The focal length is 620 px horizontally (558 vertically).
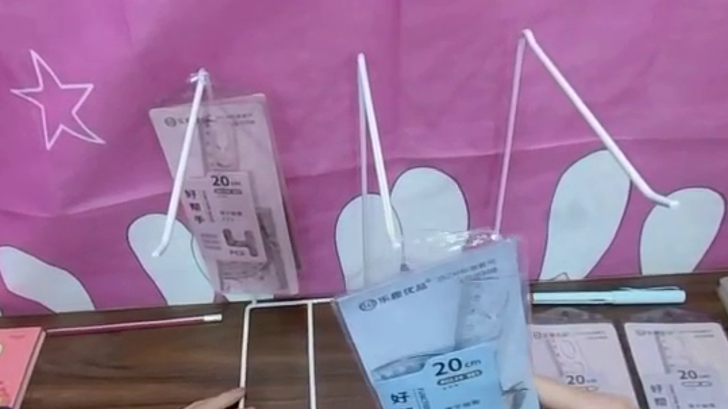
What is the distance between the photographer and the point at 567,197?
23.11 inches

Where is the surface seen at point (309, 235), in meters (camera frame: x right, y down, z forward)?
(-0.050, 0.032, 0.580)

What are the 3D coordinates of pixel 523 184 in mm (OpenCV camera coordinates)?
(136, -17, 563)

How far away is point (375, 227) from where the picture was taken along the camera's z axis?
0.580m

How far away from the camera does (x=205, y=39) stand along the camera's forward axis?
430mm

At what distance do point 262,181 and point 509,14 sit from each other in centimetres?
21.5

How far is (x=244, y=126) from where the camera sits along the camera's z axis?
46.1cm

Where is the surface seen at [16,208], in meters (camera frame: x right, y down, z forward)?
(-0.298, 0.001, 0.518)

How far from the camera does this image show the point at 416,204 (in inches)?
22.54

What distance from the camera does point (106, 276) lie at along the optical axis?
59.8 centimetres

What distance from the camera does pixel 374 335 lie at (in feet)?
0.952

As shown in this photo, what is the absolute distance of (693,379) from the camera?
21.38 inches

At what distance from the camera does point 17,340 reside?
588mm
